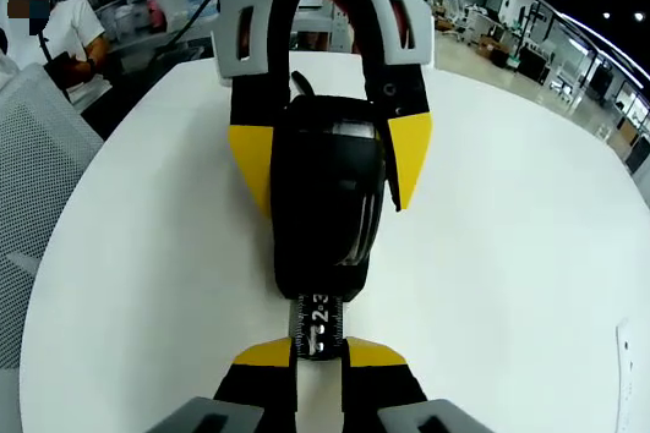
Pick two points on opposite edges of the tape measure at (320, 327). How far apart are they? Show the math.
Real size ≈ 2.2 cm
Opposite edges: (296, 327), (342, 327)
Apparent size = 342 - 296 = 46 px
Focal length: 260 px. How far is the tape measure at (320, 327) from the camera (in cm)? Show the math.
Distance from the camera = focal length * real size / apparent size = 260 * 2.2 / 46 = 12.4 cm
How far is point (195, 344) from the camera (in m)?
0.119
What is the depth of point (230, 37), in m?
0.087
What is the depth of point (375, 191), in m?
0.093
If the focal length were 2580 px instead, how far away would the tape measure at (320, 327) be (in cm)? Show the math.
Distance from the camera = focal length * real size / apparent size = 2580 * 2.2 / 46 = 123.4 cm
